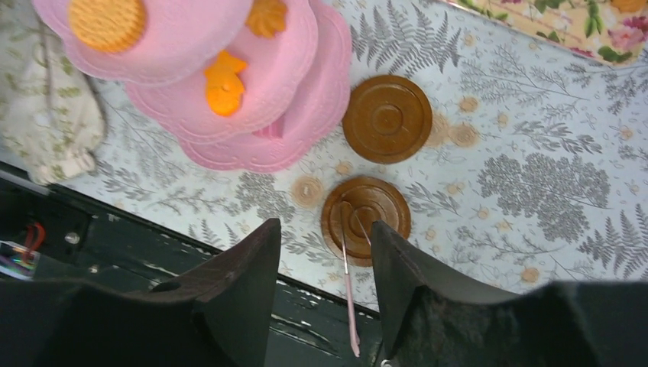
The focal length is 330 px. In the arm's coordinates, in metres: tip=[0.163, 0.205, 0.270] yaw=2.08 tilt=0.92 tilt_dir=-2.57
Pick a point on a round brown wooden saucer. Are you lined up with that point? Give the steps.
Round brown wooden saucer: pixel (363, 195)
Where the gripper would land, going straight down: (345, 211)
Gap right in the picture ≈ 0.022 m
Gap up in the picture ≈ 0.019 m
Picture right, in the arm's axes = (cos(yaw), sin(yaw)) = (cos(2.08), sin(2.08)) = (-0.487, 0.873)
Picture up, in the arm's axes = (-sin(yaw), cos(yaw)) = (-0.873, -0.487)
Move = gap right × picture right + gap up × picture up = 0.022 × (-0.487, 0.873) + 0.019 × (-0.873, -0.487) = (-0.027, 0.010) m
Target = tip + move = (0.163, 0.205) + (-0.027, 0.010) = (0.136, 0.215) m
Length of the move = √((-0.027)² + 0.010²) = 0.029 m
Lined up (within 0.02 m)? 0.029 ≥ 0.02, so no
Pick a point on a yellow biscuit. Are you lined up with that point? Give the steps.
Yellow biscuit: pixel (106, 21)
Where the gripper would land, going straight down: (345, 211)
Gap right in the picture ≈ -0.148 m
Gap up in the picture ≈ 0.129 m
Picture right, in the arm's axes = (cos(yaw), sin(yaw)) = (cos(2.08), sin(2.08)) = (-0.487, 0.873)
Picture up, in the arm's axes = (-sin(yaw), cos(yaw)) = (-0.873, -0.487)
Move = gap right × picture right + gap up × picture up = -0.148 × (-0.487, 0.873) + 0.129 × (-0.873, -0.487) = (-0.041, -0.192) m
Target = tip + move = (0.163, 0.205) + (-0.041, -0.192) = (0.122, 0.013) m
Length of the move = √((-0.041)² + (-0.192)²) = 0.196 m
Lined up (within 0.02 m)? 0.196 ≥ 0.02, so no
